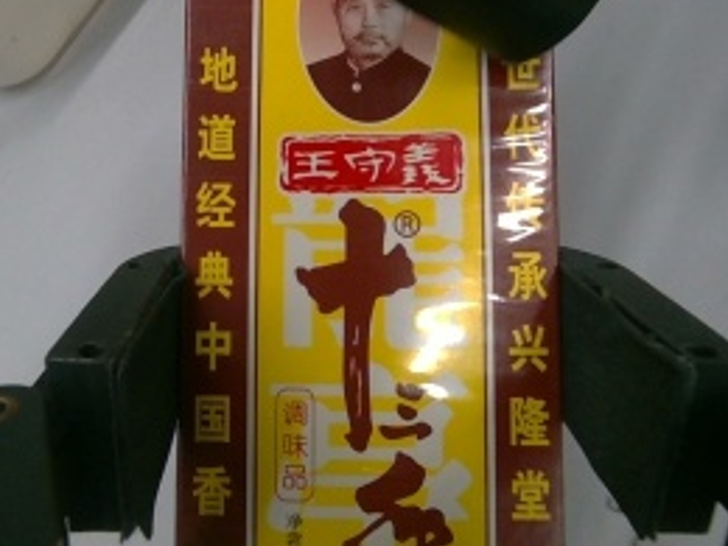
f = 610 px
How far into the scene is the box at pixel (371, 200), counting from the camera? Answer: 85 mm from the camera.
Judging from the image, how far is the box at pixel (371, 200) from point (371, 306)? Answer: 15 mm or so.
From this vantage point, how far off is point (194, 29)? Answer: Roughly 84 mm from the viewpoint.
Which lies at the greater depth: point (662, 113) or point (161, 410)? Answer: I'd go with point (662, 113).
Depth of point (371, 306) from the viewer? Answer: Looks like 84 mm.
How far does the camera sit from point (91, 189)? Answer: 197 mm, roughly.
